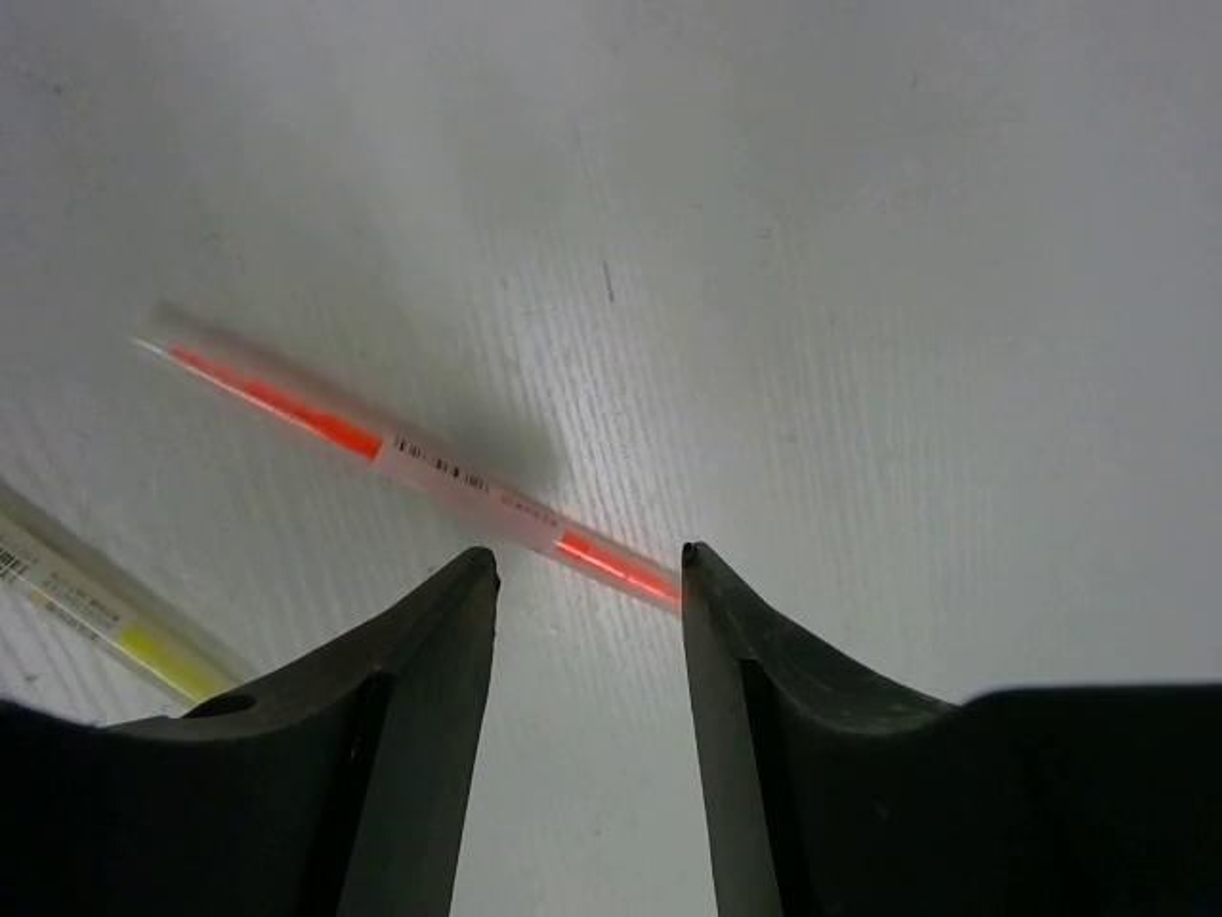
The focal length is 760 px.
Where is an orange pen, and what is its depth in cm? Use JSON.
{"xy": [413, 459], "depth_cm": 17.7}
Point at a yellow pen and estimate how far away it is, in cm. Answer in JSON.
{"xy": [96, 612], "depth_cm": 15.9}
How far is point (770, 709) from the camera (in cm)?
7.3
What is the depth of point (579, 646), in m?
0.202
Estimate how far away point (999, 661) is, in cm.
25.6
